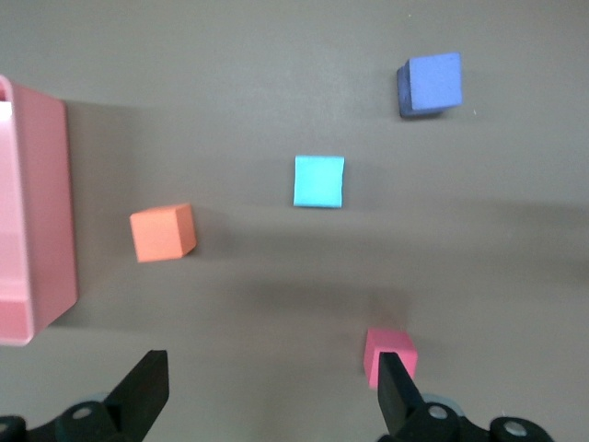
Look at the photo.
Let me know the depth of point x=383, y=125.
1. 1568mm 2. 866mm 3. 478mm
3
Let me know the depth of point x=564, y=156.
1. 2026mm 2. 982mm 3. 476mm
3
Let me know the depth of point x=97, y=70.
1. 1864mm 2. 243mm 3. 945mm 4. 479mm
4
Let me know the depth of point x=363, y=429.
1. 374mm 2. 248mm 3. 564mm 4. 851mm
3
Let me know the depth of point x=123, y=217.
1. 742mm 2. 516mm
2
Let me know the depth of point x=295, y=343.
1. 1002mm 2. 292mm 3. 541mm
3
